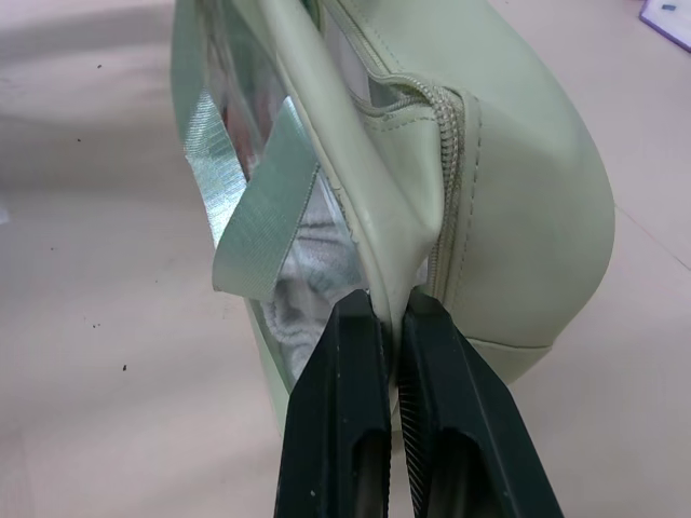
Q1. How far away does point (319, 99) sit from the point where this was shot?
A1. 8.3 cm

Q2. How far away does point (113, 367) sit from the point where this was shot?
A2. 20.1 cm

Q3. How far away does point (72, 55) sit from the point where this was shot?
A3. 33.8 cm

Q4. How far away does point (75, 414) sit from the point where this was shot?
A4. 18.8 cm

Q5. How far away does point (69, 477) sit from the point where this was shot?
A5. 17.4 cm

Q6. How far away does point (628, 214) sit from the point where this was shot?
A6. 27.8 cm

